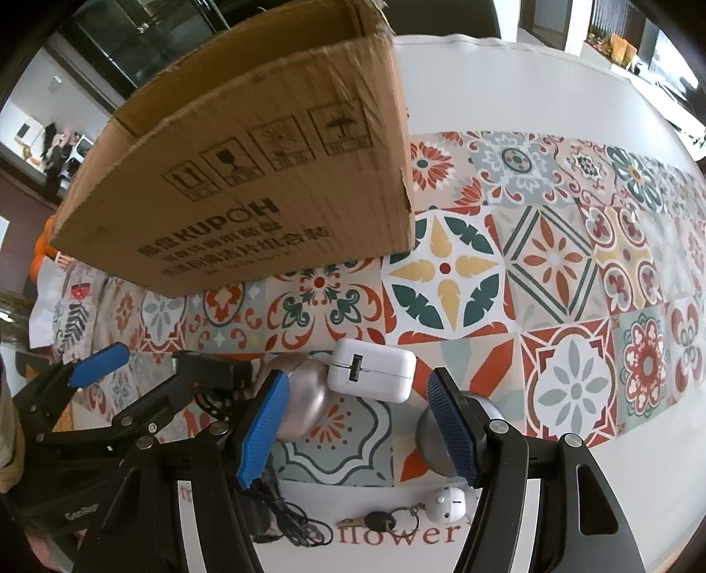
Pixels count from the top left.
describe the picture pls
A black gripper with blue pads is over a table with a patterned tile-style cloth, with a cardboard box, a small white block, two rounded silvery objects, a black cable and a keychain on it.
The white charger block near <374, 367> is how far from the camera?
5.3 inches
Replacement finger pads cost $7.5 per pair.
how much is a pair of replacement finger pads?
$7.5
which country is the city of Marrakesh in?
Morocco
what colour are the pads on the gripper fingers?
The pads on the gripper fingers are blue.
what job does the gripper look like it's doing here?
It looks like it's reaching for small items on the table, maybe to put them in the open box.
